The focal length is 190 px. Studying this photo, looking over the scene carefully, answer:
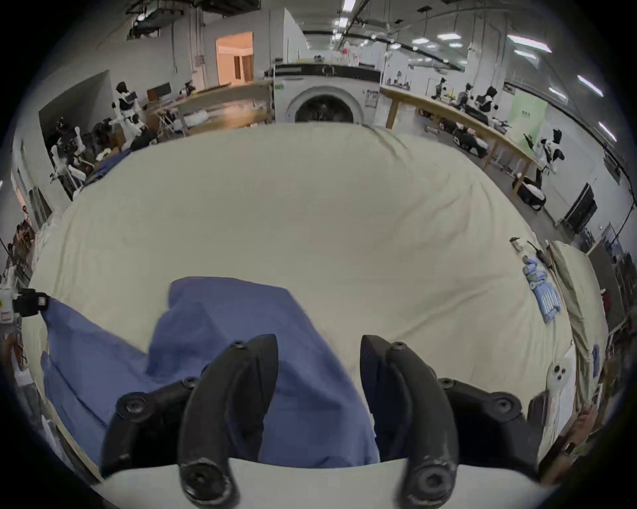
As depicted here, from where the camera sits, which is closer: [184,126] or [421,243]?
[421,243]

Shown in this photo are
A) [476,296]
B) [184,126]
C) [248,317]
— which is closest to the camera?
[248,317]

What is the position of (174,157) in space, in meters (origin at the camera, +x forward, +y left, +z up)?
(0.447, 0.476, 0.321)

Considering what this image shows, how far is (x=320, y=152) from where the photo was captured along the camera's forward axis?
41.6cm

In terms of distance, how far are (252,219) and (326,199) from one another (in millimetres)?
122

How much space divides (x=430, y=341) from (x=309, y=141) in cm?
52.3

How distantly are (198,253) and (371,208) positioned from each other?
26.7cm

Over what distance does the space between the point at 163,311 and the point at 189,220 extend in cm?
15.7

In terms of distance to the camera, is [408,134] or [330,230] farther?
[408,134]

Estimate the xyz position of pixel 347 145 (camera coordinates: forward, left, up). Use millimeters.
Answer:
(451, -78, 293)

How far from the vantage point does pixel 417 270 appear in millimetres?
225

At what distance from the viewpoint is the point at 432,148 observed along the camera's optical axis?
534 millimetres

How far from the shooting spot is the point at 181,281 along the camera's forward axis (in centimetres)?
17.9

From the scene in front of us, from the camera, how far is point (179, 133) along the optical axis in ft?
7.846

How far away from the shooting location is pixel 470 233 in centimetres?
27.8

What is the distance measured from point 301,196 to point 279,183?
5.8cm

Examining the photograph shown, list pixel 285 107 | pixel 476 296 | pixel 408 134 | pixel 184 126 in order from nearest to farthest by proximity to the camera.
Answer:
pixel 476 296, pixel 408 134, pixel 285 107, pixel 184 126

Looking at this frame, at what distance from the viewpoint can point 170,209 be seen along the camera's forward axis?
280 mm

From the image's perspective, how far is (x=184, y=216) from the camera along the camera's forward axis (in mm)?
268

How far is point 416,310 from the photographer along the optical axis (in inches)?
7.59

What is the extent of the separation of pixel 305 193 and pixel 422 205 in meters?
0.214

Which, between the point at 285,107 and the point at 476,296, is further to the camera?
the point at 285,107

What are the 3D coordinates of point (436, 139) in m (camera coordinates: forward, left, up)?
(2.685, -2.251, 2.202)
